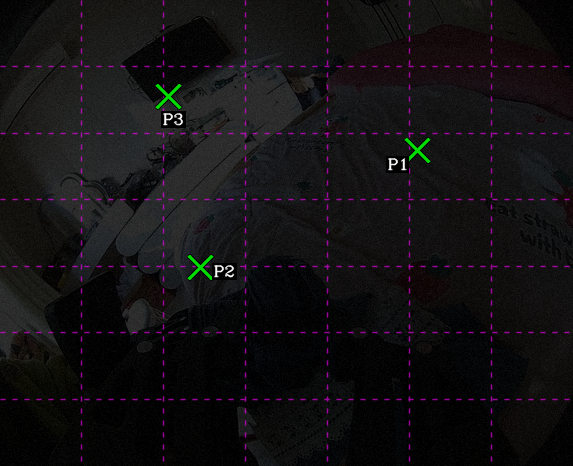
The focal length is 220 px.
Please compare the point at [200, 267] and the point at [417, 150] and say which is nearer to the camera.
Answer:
The point at [417, 150]
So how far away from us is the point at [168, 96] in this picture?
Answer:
1259mm
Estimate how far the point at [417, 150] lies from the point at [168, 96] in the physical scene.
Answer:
1732mm
